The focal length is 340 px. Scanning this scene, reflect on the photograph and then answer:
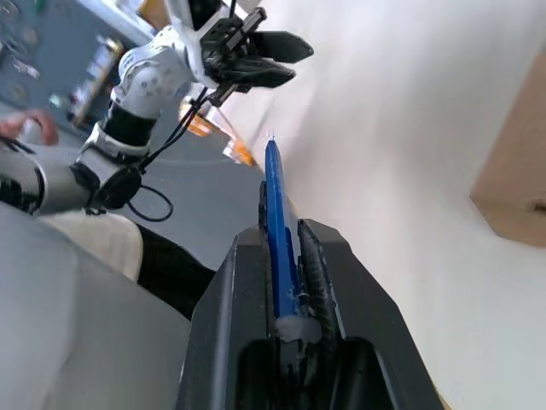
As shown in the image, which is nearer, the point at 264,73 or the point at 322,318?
the point at 322,318

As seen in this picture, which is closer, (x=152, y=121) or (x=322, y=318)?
(x=322, y=318)

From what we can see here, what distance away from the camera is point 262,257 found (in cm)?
7.1

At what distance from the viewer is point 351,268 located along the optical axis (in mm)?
68

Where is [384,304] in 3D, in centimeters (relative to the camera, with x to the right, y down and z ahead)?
(2.1, 1.8, 6.2)

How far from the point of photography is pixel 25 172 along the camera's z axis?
346 millimetres

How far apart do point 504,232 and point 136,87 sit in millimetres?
357

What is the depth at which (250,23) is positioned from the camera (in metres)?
0.321

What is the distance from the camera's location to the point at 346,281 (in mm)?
65

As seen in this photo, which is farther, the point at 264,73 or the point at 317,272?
the point at 264,73

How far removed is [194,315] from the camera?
0.205 ft

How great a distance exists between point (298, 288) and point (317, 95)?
0.376 meters

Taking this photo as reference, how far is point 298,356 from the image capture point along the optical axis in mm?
60

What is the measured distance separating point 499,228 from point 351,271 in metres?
0.170

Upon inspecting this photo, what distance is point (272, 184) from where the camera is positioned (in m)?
0.103

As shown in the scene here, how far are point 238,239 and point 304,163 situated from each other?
30.8cm

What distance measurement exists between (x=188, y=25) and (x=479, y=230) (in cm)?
29.3

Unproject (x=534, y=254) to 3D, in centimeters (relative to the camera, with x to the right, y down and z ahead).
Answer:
(14.9, 2.8, 18.6)

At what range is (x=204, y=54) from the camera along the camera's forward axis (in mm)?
324

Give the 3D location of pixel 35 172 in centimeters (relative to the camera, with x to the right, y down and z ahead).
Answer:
(-24.9, -3.5, 35.7)
